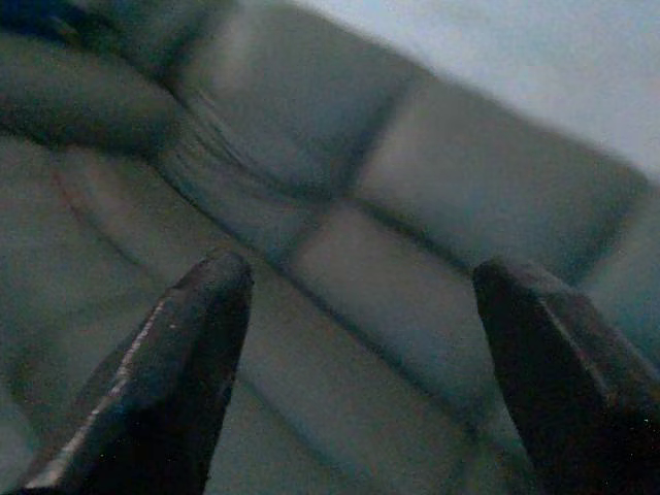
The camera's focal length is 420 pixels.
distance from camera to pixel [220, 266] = 90 millimetres
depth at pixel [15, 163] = 828 millimetres
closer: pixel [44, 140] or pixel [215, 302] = Pixel [215, 302]
